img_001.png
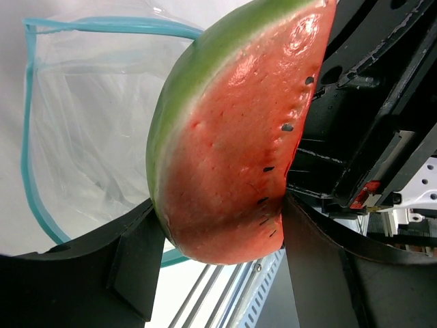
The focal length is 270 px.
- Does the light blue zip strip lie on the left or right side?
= left
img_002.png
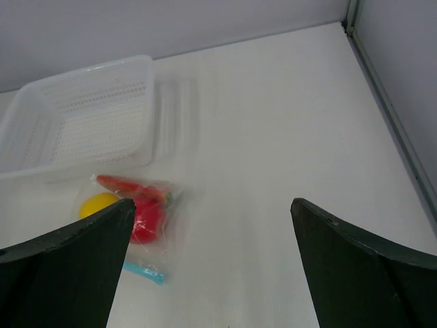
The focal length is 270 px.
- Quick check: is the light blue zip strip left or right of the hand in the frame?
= left
